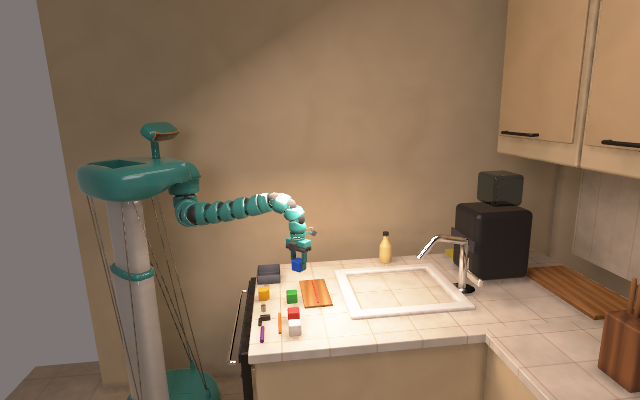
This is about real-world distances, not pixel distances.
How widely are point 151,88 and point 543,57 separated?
6.684 feet

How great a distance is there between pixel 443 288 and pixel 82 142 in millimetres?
2142

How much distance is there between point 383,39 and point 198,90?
1125 millimetres

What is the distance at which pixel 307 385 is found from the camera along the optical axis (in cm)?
151.7

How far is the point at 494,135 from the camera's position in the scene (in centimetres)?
253.1

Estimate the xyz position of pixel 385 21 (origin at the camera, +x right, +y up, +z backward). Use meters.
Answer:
(0.384, 1.047, -2.301)

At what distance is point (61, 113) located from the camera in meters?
2.21

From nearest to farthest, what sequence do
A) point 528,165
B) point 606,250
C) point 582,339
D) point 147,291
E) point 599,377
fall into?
point 599,377, point 582,339, point 147,291, point 606,250, point 528,165

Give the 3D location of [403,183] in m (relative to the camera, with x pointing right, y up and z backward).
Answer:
(0.539, 0.107, -2.533)

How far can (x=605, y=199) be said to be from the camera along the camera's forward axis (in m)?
2.05

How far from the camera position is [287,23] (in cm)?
224.3

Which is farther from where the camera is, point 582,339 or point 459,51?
point 459,51

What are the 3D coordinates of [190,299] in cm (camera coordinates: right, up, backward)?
(-83.9, -64.5, -254.3)

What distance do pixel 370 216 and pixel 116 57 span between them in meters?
1.76

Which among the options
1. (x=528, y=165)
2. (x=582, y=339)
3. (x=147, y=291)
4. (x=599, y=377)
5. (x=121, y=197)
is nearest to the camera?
(x=599, y=377)

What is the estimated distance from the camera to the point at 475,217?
1.92 m

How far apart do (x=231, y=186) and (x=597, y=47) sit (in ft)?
6.28

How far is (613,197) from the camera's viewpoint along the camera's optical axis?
199.7 centimetres

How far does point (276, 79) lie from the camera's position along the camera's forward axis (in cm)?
230.3

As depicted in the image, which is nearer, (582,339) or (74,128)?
(582,339)

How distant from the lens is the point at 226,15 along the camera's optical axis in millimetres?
2198

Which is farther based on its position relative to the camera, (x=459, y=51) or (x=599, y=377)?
(x=459, y=51)

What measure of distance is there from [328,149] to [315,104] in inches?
11.11
